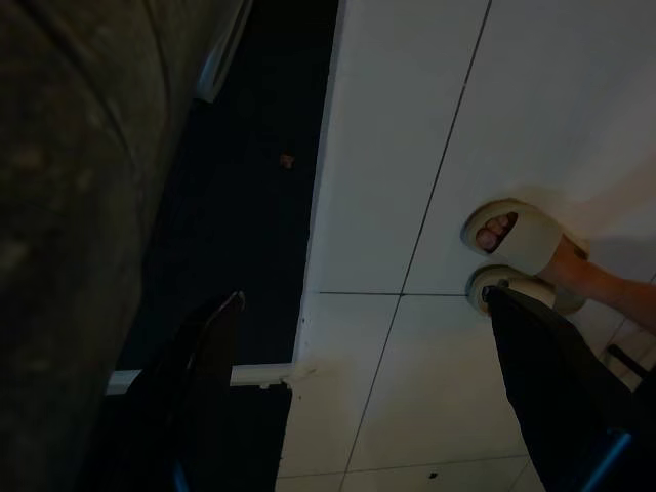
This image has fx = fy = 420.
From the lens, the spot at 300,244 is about sixty-four centimetres away.
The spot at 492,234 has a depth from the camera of sixty-five centimetres.
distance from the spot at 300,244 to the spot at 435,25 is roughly thirty-five centimetres
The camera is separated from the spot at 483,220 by sixty-five centimetres.
